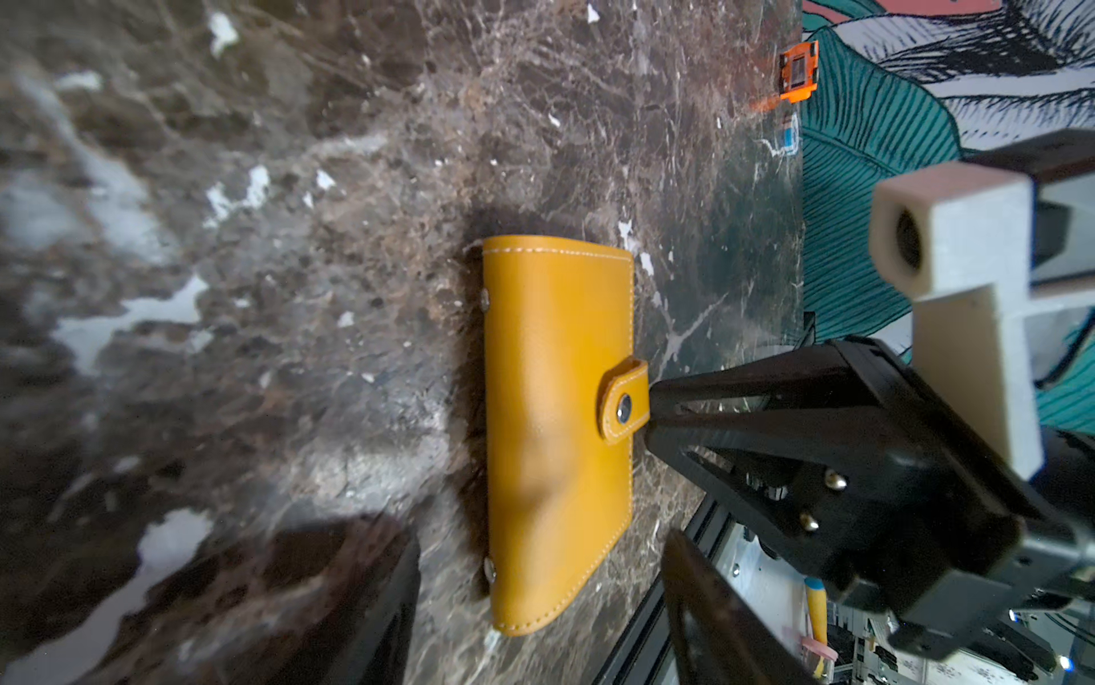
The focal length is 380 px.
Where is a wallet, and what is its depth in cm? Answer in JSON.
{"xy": [568, 386], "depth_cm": 11.3}
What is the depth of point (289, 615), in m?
0.081
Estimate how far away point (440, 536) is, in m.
0.108
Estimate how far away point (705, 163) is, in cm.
24.6
